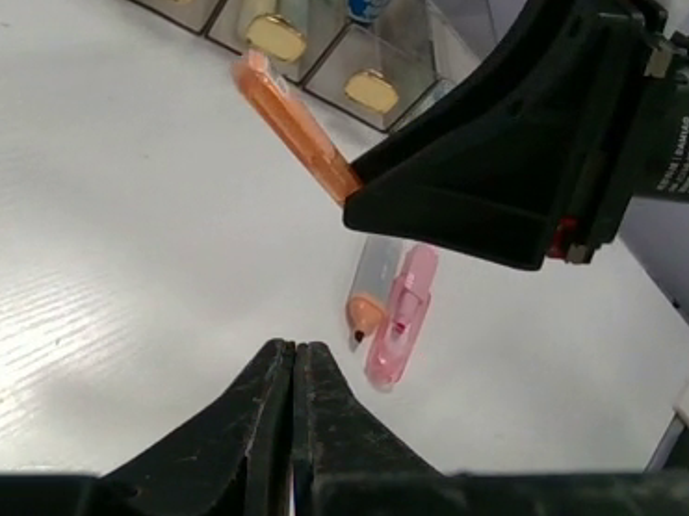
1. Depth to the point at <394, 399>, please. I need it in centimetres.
Around 41.6 centimetres.
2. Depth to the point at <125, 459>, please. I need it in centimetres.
Around 30.7 centimetres.
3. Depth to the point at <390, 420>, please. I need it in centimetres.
Around 40.7 centimetres.
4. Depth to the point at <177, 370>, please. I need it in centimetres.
Around 34.5 centimetres.
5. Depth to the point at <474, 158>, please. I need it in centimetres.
Around 26.8 centimetres.
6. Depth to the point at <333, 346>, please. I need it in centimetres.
Around 41.2 centimetres.
